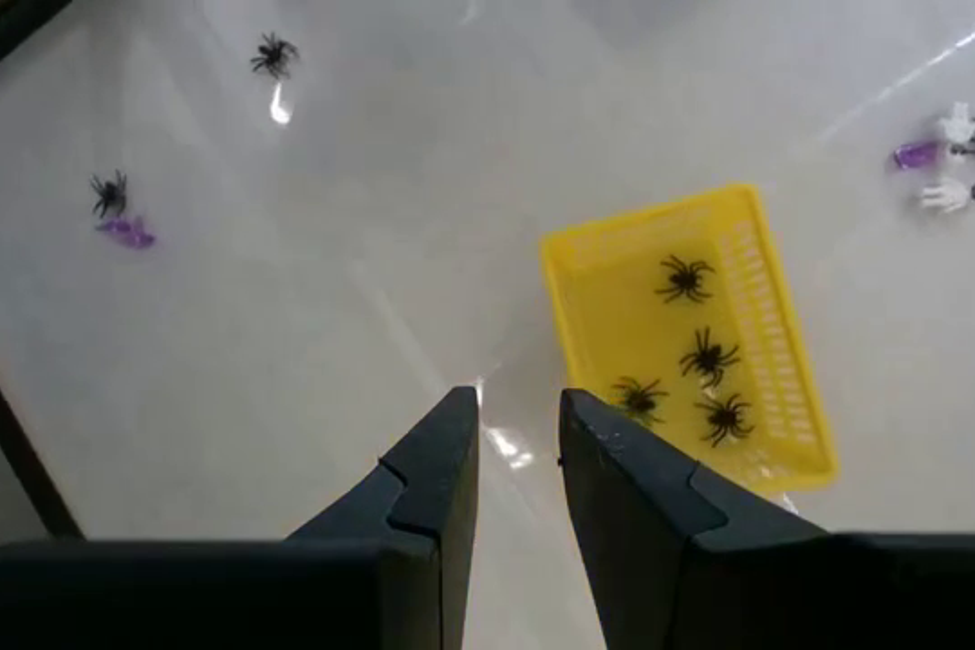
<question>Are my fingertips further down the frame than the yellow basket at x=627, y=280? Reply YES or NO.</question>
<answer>YES</answer>
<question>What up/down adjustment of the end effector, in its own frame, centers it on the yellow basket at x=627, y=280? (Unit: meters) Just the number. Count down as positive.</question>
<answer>0.042</answer>
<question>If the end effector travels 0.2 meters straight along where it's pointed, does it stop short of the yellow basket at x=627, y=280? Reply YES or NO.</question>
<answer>YES</answer>
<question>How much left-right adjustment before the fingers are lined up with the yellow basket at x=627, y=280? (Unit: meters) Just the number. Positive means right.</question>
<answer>0.078</answer>
